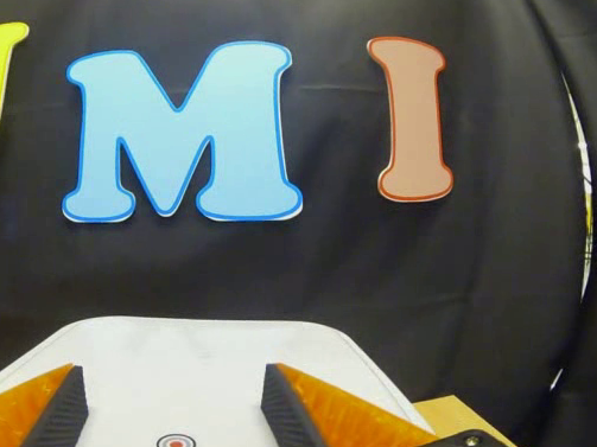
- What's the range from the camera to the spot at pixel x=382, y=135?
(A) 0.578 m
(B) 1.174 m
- A
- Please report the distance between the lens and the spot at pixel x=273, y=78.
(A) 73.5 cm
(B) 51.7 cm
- B
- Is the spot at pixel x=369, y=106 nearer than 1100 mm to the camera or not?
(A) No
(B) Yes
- B
